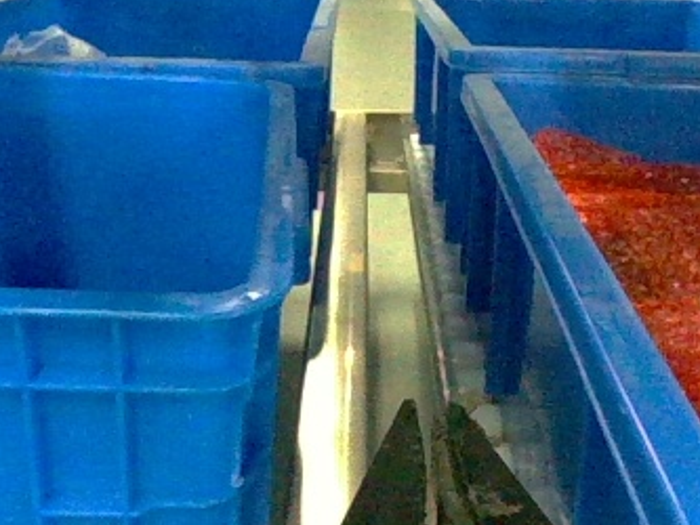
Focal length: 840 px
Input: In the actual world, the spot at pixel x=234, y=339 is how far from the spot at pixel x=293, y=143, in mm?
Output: 193
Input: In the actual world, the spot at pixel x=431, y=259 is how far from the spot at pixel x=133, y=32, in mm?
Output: 506
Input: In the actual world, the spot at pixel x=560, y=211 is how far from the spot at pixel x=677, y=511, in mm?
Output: 163
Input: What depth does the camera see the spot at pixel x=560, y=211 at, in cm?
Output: 33
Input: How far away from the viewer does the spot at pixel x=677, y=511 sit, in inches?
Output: 7
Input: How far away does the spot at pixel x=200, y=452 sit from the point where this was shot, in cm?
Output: 27
